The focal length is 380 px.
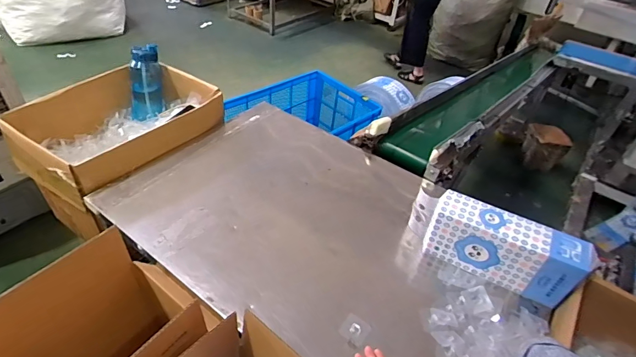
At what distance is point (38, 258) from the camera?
2.155 metres

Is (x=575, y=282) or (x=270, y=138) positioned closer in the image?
(x=575, y=282)

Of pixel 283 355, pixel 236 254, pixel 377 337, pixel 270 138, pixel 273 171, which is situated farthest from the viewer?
pixel 270 138

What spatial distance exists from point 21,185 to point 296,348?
1.855m

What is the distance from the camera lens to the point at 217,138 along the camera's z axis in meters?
1.362

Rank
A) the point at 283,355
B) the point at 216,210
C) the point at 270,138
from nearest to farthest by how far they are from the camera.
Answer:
the point at 283,355 → the point at 216,210 → the point at 270,138

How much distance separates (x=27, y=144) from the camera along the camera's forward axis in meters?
1.107

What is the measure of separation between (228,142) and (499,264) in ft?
3.035

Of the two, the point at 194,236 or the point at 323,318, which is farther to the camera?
the point at 194,236

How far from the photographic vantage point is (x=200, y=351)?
71.3cm

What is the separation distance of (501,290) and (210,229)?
78.9cm

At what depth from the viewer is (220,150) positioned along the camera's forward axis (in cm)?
130.0

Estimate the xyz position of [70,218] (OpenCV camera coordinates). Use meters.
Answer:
(-0.885, 0.144, 1.364)

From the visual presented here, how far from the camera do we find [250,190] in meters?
1.171

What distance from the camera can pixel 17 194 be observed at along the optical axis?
194.2 centimetres

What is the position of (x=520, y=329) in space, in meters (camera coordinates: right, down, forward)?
(0.454, 0.340, 0.858)

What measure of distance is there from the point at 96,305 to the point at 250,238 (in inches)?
15.09

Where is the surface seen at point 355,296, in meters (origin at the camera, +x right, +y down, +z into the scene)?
(0.091, 0.286, 0.922)

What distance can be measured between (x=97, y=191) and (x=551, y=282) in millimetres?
1238

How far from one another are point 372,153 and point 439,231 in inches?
21.10

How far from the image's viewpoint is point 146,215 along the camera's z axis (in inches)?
41.49

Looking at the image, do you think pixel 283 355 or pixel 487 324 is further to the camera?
pixel 487 324

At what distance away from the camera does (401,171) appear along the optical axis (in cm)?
138.6
